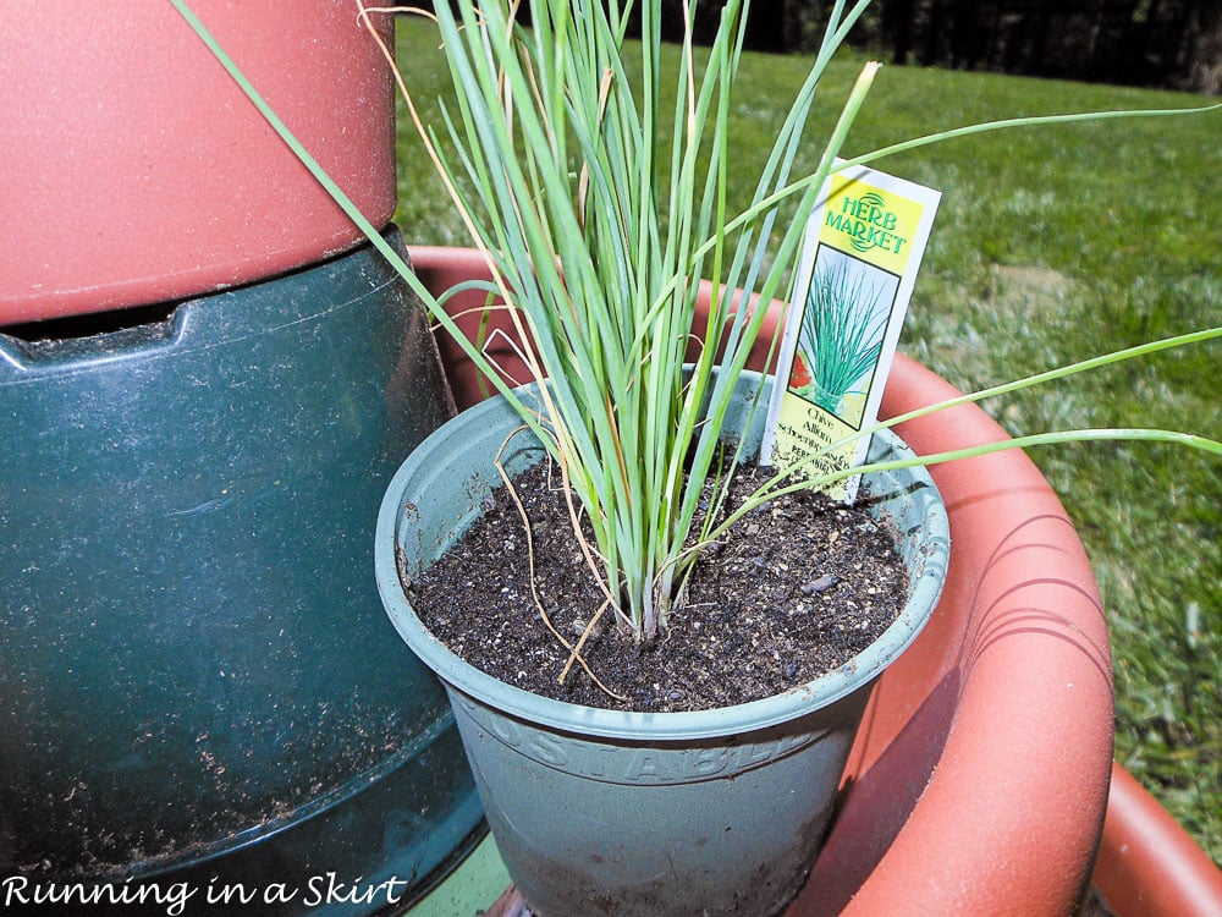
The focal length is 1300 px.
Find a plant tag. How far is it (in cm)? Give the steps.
Pixel: (846, 320)
Endpoints: (804, 475), (885, 174)
Span in the image = sqrt((885 - 804)^2 + (475 - 174)^2) = 312 px
Actual span: about 6.6 cm
Distance from the camera = focal length * actual span / span in the image = 1300 * 6.6 / 312 = 27.5 cm
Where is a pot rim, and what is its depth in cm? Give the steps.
Pixel: (653, 720)
Endpoints: (384, 603), (912, 642)
Span in the image = sqrt((912 - 384)^2 + (642 - 603)^2) = 529 px
Actual span: about 9.8 cm
Distance from the camera = focal length * actual span / span in the image = 1300 * 9.8 / 529 = 24.1 cm
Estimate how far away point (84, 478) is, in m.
0.251
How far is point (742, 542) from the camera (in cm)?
28.9
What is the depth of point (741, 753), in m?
0.243
